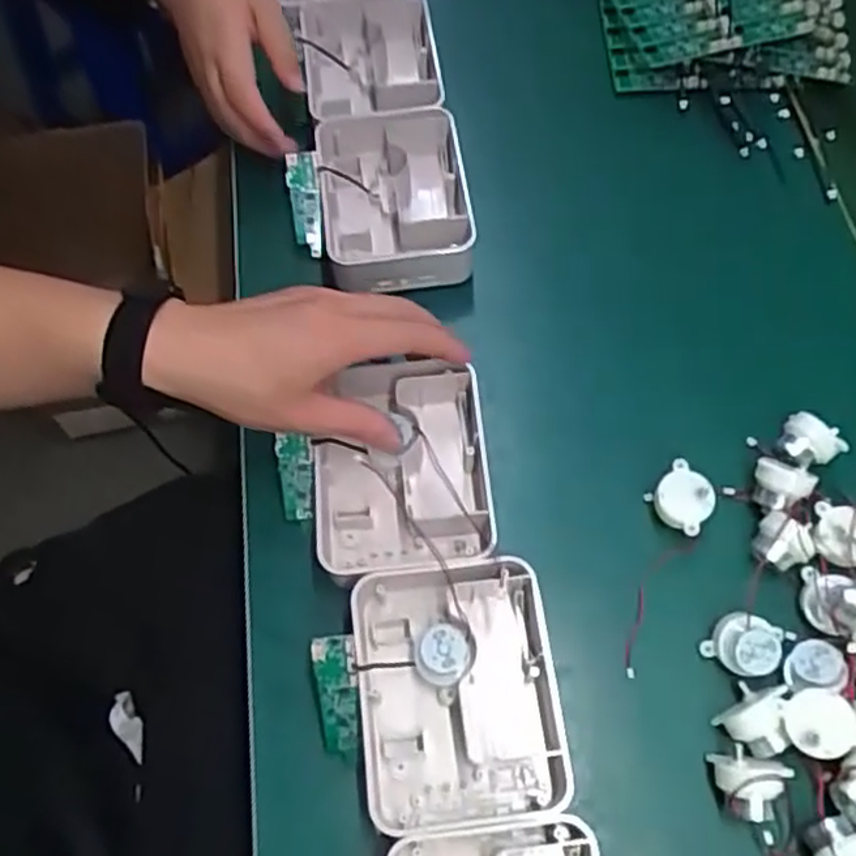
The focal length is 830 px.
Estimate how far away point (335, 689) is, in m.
0.427
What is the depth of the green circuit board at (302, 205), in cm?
57.8
